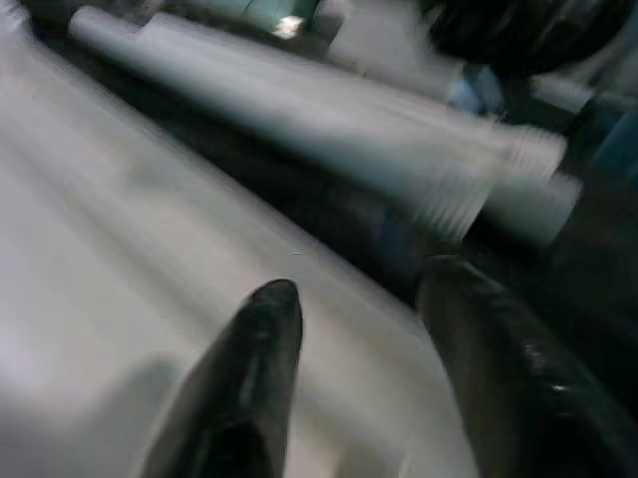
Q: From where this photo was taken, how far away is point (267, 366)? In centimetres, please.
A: 6.7 centimetres
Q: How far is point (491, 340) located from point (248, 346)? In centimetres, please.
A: 4.2 centimetres
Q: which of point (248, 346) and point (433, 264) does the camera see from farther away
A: point (433, 264)
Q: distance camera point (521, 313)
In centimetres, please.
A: 7.0 centimetres
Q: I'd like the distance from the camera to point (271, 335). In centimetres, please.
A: 7.3 centimetres
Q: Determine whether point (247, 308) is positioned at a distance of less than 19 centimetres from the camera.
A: yes
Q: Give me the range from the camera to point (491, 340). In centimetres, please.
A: 6.7 centimetres
